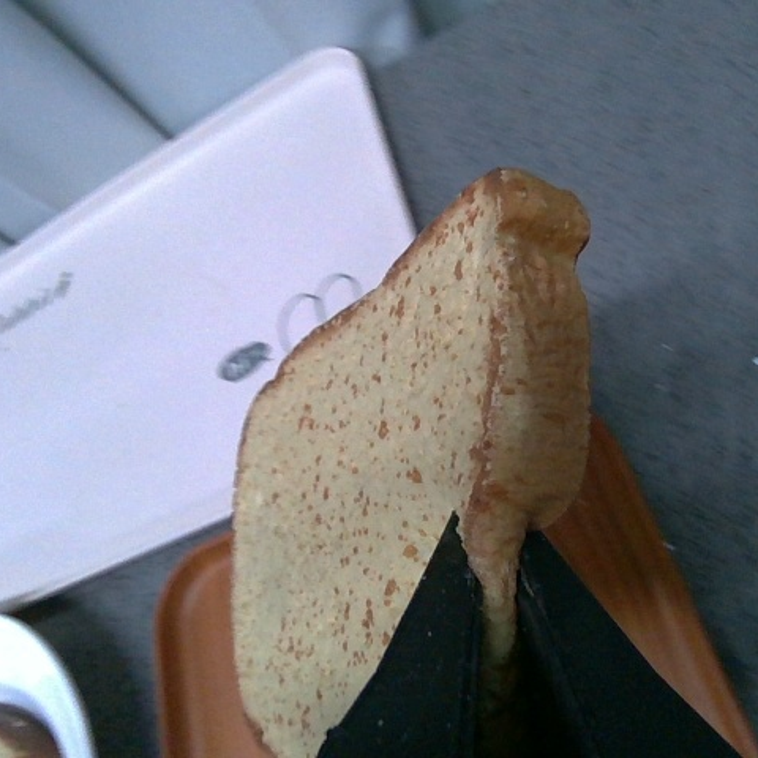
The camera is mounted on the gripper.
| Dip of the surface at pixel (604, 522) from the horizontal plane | 2° |
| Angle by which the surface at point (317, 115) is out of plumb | 89° |
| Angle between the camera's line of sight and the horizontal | 54° |
